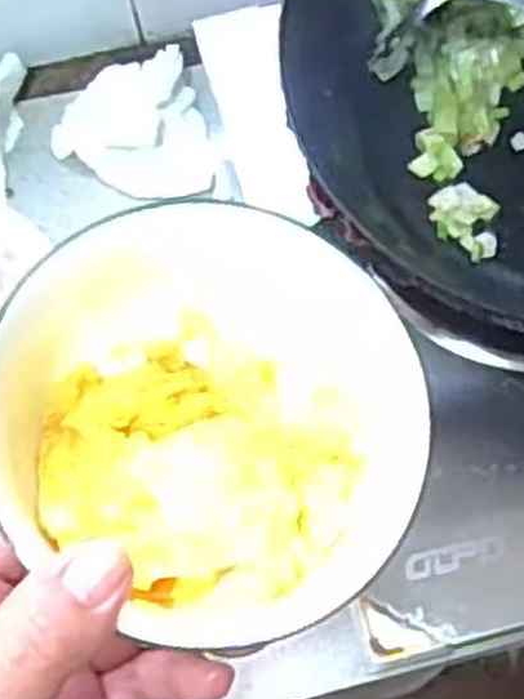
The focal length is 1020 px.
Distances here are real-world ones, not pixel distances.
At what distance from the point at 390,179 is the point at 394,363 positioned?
0.855ft

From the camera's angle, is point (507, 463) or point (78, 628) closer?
point (78, 628)

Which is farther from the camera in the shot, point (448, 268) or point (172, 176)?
point (172, 176)

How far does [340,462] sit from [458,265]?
24.1 cm

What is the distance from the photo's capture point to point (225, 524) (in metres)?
0.298

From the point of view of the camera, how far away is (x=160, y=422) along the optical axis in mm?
320

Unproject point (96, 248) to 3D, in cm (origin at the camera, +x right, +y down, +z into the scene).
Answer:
(-4.9, -3.0, 31.5)

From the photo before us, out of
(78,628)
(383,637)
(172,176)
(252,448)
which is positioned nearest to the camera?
(78,628)

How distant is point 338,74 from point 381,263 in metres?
0.136

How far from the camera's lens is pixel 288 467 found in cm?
31.3

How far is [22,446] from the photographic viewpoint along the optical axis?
308 millimetres

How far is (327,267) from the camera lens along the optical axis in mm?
317

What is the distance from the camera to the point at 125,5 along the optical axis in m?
0.761

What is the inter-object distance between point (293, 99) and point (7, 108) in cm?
33.7

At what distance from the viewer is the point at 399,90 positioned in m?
0.581

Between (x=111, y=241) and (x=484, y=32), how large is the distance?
0.351 m

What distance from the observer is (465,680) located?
1324mm

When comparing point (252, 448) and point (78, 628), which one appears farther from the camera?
point (252, 448)

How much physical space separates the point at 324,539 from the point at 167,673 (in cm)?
6.4

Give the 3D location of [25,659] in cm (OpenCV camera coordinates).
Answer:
(-5.6, 7.5, 24.8)

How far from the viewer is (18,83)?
771 millimetres

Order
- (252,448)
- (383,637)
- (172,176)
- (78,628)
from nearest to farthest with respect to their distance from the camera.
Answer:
(78,628), (252,448), (383,637), (172,176)

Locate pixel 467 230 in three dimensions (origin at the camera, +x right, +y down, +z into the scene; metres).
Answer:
(0.112, -0.064, 0.549)
